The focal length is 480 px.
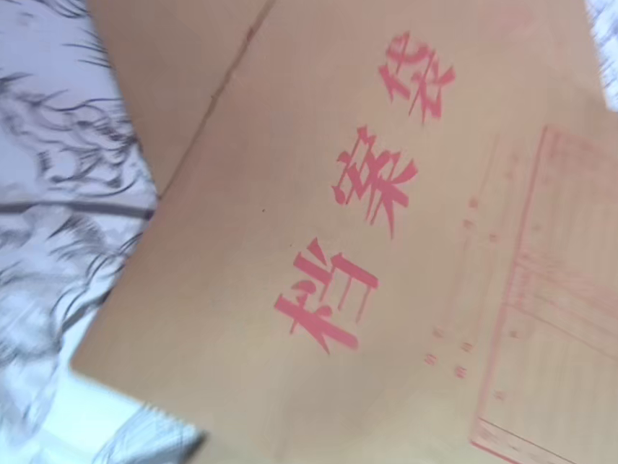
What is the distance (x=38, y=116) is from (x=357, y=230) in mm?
128

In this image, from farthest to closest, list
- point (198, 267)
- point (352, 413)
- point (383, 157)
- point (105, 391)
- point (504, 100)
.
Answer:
point (504, 100) → point (383, 157) → point (352, 413) → point (198, 267) → point (105, 391)

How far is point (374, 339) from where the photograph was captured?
0.741 feet

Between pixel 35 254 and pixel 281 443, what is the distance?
0.111 meters

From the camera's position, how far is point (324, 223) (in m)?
0.221

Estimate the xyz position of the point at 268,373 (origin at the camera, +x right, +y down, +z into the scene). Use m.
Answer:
(-0.016, 0.055, 0.200)

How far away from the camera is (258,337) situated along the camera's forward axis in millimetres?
200

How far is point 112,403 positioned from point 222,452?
4.4cm

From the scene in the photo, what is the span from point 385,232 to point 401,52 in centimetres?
8.9

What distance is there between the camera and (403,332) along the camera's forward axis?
233mm

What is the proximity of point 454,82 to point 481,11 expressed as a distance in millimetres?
52

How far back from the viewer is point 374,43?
24.8cm

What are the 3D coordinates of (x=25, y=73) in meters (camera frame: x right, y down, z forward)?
(-0.091, -0.047, 0.176)

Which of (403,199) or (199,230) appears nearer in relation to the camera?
(199,230)

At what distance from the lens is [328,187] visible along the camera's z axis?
225 millimetres

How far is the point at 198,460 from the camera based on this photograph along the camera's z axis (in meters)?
0.183

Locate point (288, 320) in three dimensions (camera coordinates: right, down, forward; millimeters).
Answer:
(-8, 36, 207)

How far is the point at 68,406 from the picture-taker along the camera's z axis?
6.56 inches

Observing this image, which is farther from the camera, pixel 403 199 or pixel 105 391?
pixel 403 199

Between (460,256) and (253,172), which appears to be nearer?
(253,172)

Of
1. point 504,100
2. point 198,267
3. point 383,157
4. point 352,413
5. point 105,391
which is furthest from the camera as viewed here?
point 504,100

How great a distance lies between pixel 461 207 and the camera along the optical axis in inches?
10.23

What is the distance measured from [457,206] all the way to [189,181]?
141mm
